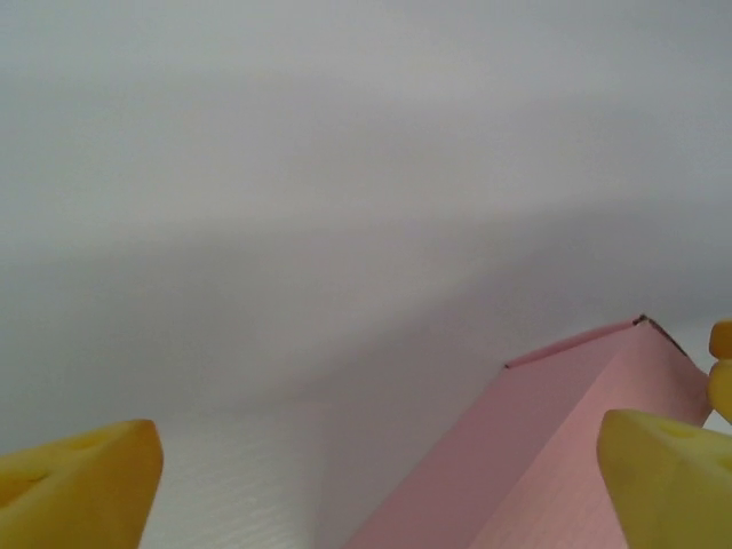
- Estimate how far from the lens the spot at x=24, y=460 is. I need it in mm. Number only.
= 75
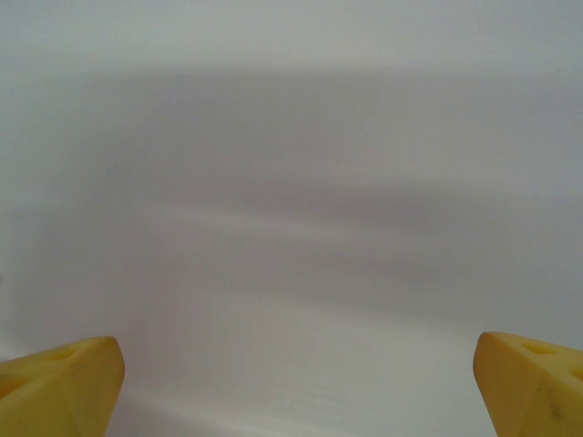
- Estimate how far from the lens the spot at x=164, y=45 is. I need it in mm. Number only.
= 382
